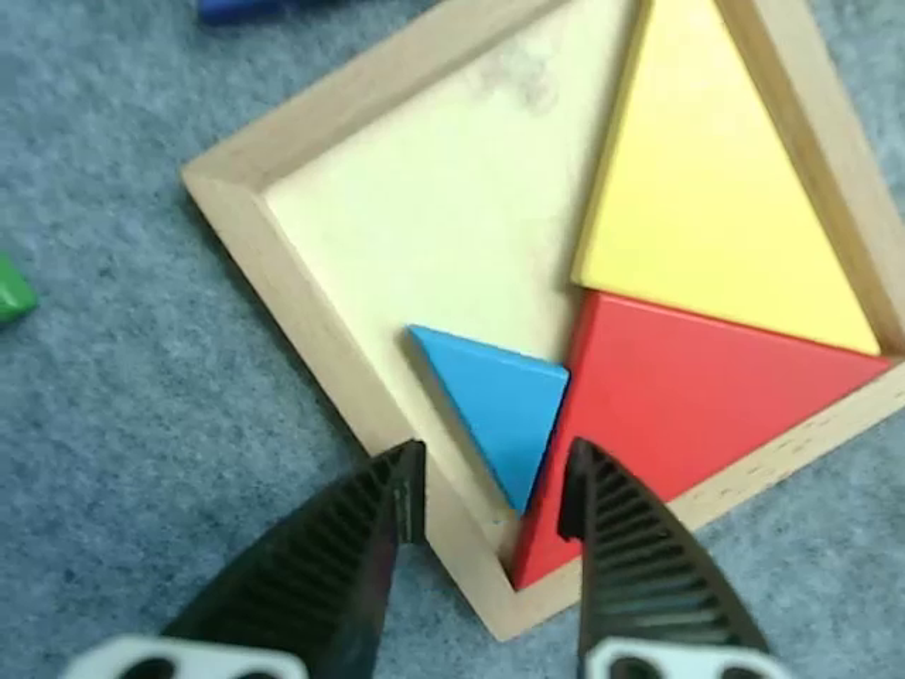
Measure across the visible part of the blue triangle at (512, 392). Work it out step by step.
Actual size ≈ 2.4 cm
Opposite edges: (461, 424), (559, 365)
Size in pixels = sqrt((559 - 461)^2 + (424 - 365)^2) = 114 px
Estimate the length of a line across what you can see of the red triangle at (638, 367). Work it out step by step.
Actual size ≈ 4.7 cm
Opposite edges: (593, 292), (705, 479)
Size in pixels = sqrt((705 - 593)^2 + (479 - 292)^2) = 218 px
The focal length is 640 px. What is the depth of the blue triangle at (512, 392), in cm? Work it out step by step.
Depth = focal length * actual size / size in pixels = 640 * 2.4 / 114 = 13.5 cm
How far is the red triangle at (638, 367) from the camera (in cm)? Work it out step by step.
Depth = focal length * actual size / size in pixels = 640 * 4.7 / 218 = 13.8 cm
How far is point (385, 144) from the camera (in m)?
0.12
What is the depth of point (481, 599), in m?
0.14
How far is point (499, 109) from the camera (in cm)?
12.6
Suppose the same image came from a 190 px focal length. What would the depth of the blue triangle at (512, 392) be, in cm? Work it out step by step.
Depth = focal length * actual size / size in pixels = 190 * 2.4 / 114 = 4.0 cm
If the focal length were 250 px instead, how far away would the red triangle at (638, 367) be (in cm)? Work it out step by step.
Depth = focal length * actual size / size in pixels = 250 * 4.7 / 218 = 5.4 cm
